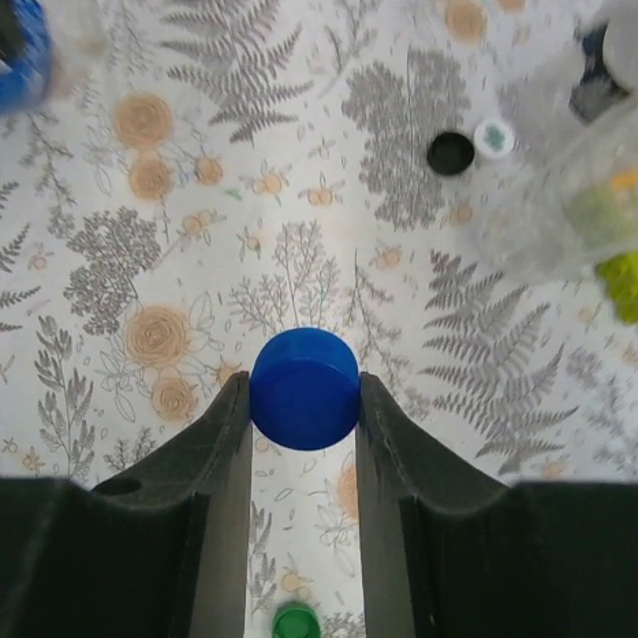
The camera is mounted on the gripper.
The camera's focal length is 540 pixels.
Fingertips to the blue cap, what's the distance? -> The gap from the gripper tips to the blue cap is around 2.0 cm.
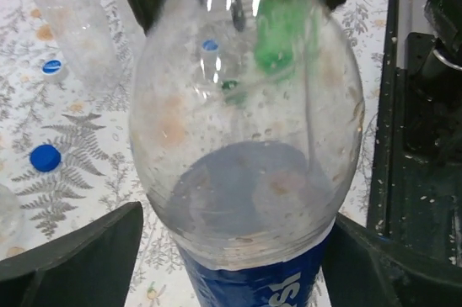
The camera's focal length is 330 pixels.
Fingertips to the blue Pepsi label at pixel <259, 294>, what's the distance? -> The gap from the gripper tips to the blue Pepsi label at pixel <259, 294> is around 5.3 cm.
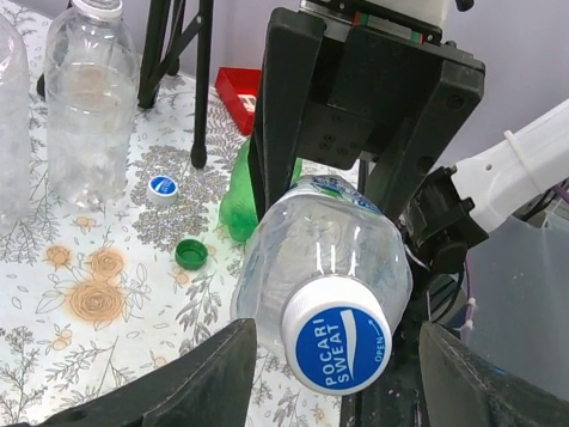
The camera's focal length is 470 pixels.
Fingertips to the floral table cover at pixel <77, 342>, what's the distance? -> The gap from the gripper tips to the floral table cover is around 31.0 cm.
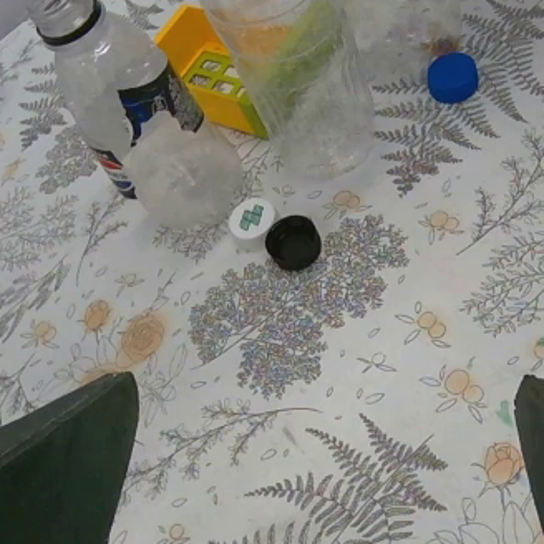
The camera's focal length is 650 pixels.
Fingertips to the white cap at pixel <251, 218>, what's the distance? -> The gap from the gripper tips to the white cap at pixel <251, 218> is around 24.4 cm.
